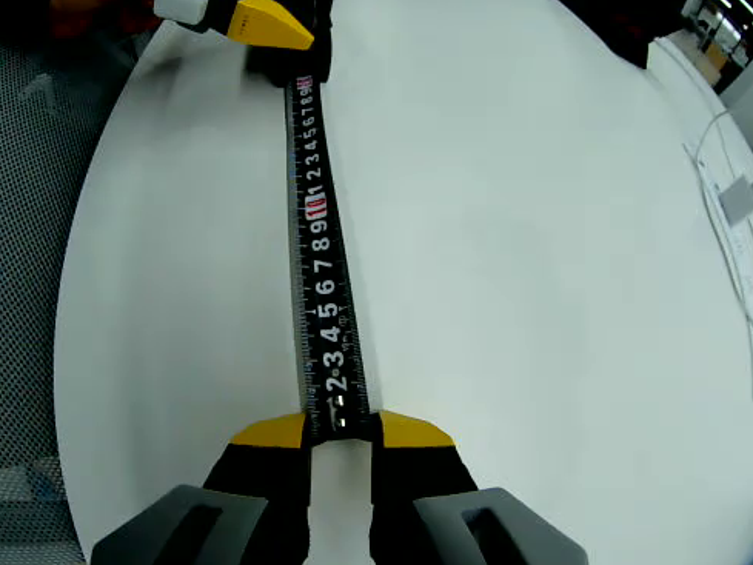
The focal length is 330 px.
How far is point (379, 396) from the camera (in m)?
0.124
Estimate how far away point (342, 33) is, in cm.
21.5
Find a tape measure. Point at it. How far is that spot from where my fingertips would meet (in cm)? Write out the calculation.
Where the fingertips would meet: pixel (351, 399), depth: about 12.5 cm
Tape measure: pixel (327, 336), depth: about 11.8 cm
Ahead = object depth - fingertip depth = 11.8 - 12.5 = -0.7 cm
Right of the fingertips: about -0.9 cm
Down from the fingertips: about -3.0 cm
Total distance = sqrt(ahead^2 + right^2 + down^2) = sqrt((-0.7)^2 + (-0.9)^2 + (-3.0)^2) = 3.2 cm
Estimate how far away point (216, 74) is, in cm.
20.3
